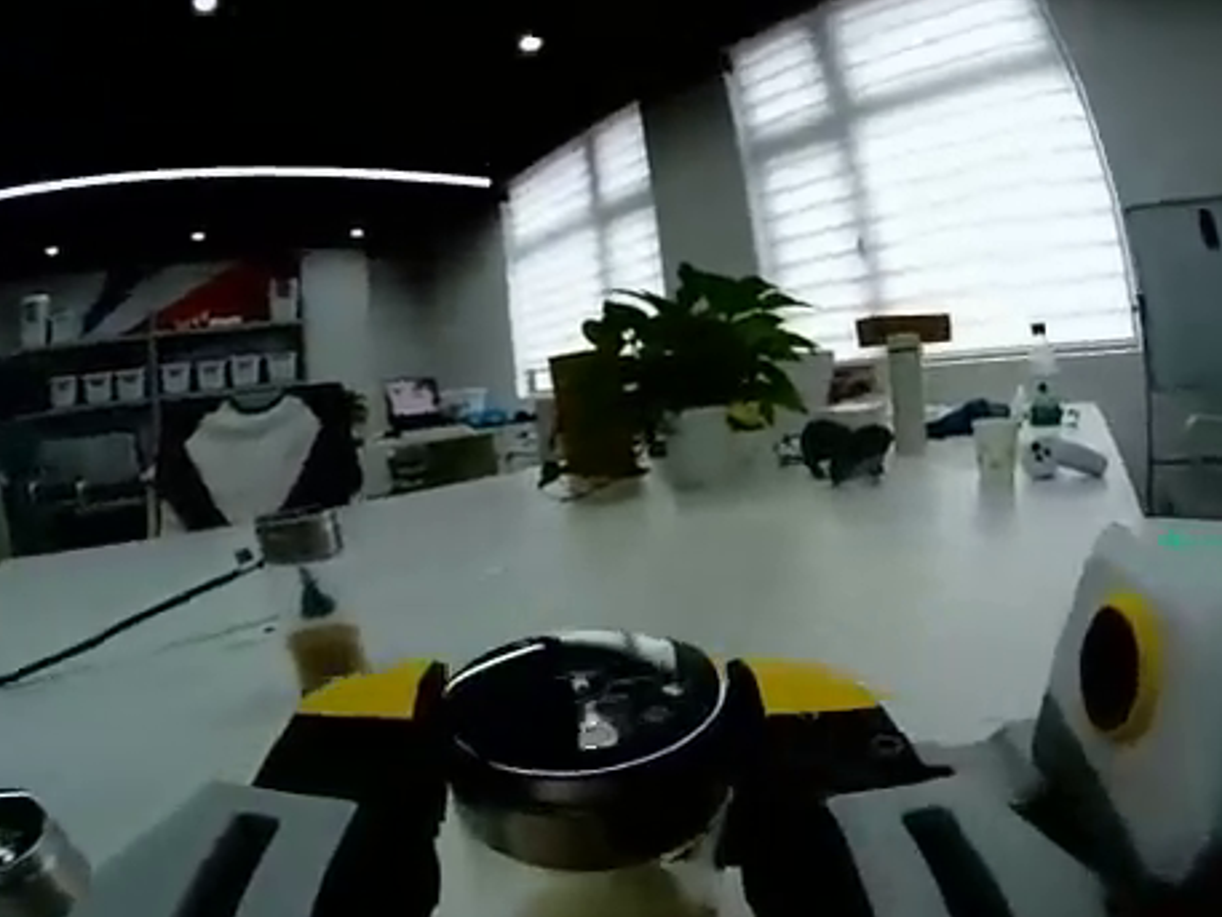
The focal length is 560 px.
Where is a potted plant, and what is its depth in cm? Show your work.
Position in the image: (701, 354)
Edge pixels: (677, 290), (761, 448)
Apparent size = √((761 - 677)² + (448 - 290)²) = 179 px
Physical size ≈ 29.9 cm
Depth = focal length × physical size / apparent size = 560 × 29.9 / 179 = 93.5 cm
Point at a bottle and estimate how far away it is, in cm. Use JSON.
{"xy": [1041, 362], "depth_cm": 77.4}
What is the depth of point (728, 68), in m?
2.538
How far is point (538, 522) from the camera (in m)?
0.765
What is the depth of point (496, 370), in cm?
474.6
